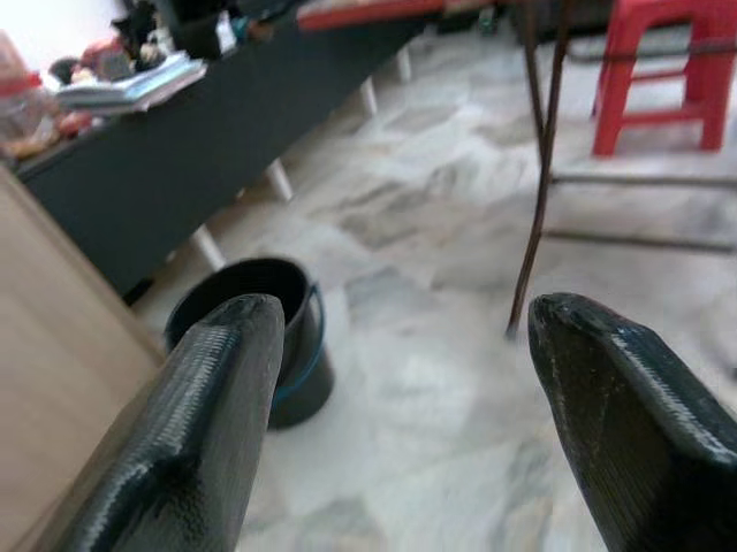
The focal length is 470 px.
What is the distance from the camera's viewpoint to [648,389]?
2.46 inches

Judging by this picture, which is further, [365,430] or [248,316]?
[365,430]

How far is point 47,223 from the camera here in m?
0.815

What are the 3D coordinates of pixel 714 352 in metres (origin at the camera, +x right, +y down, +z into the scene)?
(0.651, 0.147, 0.863)

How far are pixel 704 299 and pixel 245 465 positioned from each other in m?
1.131

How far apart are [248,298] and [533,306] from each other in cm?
6.0

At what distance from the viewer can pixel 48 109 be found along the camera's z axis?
1.075 meters

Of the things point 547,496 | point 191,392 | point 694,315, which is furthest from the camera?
point 694,315

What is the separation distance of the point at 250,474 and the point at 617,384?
61mm

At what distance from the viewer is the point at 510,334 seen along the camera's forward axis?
1004 mm

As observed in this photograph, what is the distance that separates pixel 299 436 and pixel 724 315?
88.7 centimetres

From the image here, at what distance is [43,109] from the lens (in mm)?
1031

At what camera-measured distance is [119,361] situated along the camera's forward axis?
956 millimetres

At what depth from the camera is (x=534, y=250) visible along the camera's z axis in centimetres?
100.7

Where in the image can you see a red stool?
(662, 75)

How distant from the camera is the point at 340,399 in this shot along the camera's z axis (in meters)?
0.997

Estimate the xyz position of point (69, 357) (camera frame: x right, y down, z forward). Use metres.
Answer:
(-0.562, 0.156, 0.872)

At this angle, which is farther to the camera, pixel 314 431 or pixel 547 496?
pixel 314 431
